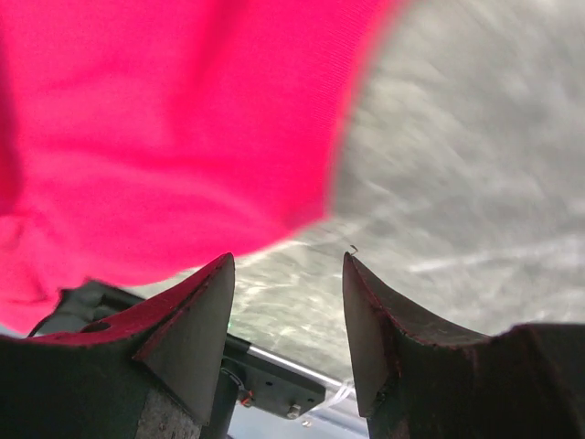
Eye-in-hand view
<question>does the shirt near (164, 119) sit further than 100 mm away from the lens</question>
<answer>yes</answer>
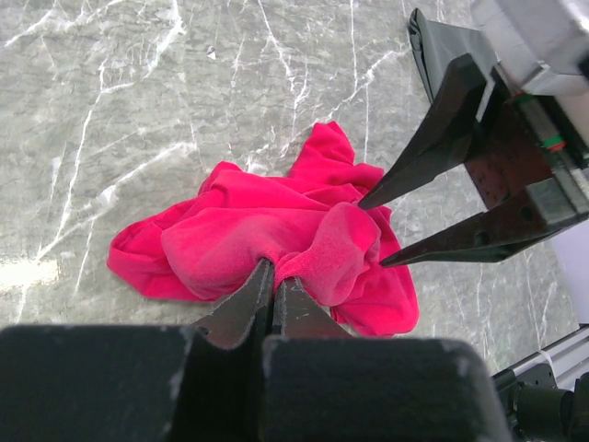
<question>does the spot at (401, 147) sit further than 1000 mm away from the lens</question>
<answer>no</answer>
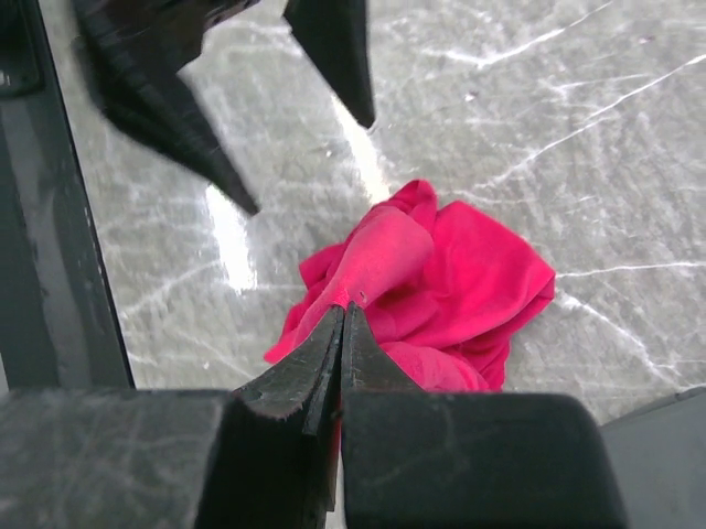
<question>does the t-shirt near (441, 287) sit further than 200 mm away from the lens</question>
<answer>yes</answer>
